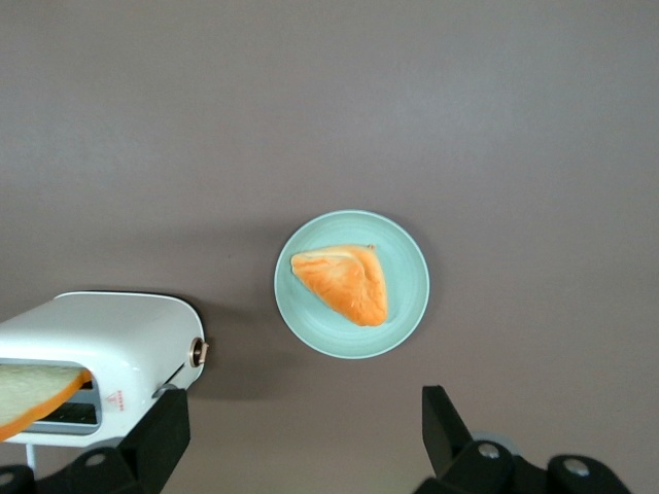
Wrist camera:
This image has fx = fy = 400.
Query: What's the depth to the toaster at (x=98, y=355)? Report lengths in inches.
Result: Roughly 16.0 in from the viewpoint.
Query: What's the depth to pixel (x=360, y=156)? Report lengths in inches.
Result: Roughly 19.7 in from the viewpoint.
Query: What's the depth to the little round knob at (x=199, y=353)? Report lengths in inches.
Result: Roughly 20.8 in from the viewpoint.
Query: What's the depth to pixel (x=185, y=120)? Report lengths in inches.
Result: Roughly 20.1 in from the viewpoint.
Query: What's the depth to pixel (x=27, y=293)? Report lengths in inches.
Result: Roughly 22.7 in from the viewpoint.
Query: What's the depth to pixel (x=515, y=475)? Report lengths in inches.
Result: Roughly 3.8 in from the viewpoint.
